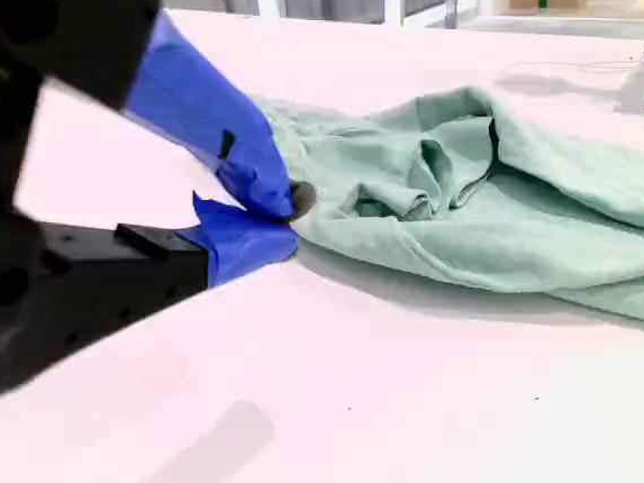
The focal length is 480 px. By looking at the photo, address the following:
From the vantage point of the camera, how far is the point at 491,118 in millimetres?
259

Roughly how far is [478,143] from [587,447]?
0.581ft

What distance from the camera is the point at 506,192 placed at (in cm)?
24.3

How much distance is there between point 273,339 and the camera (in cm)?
17.4

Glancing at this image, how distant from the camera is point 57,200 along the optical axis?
28.4 centimetres

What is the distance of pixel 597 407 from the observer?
0.456ft

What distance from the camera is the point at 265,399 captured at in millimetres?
151

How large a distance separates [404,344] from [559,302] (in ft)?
0.21

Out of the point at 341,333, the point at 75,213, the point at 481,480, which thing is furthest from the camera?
the point at 75,213

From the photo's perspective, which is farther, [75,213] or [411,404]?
[75,213]

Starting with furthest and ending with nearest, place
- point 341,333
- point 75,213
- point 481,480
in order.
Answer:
point 75,213, point 341,333, point 481,480

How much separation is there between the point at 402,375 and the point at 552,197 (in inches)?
5.44

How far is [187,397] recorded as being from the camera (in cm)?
15.4

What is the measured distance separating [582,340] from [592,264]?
3.1cm

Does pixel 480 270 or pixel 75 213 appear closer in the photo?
pixel 480 270

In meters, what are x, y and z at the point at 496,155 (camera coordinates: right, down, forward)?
(0.094, -0.051, 0.259)

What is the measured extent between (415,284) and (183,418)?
0.10 m

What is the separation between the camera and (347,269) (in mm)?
208

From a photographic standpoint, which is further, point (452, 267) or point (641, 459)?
point (452, 267)

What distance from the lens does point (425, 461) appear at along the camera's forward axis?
128 millimetres

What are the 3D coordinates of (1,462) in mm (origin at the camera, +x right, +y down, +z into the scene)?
(-87, 66, 140)

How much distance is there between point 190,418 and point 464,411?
8.1 centimetres

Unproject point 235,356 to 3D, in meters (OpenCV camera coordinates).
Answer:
(-0.029, 0.043, 0.168)
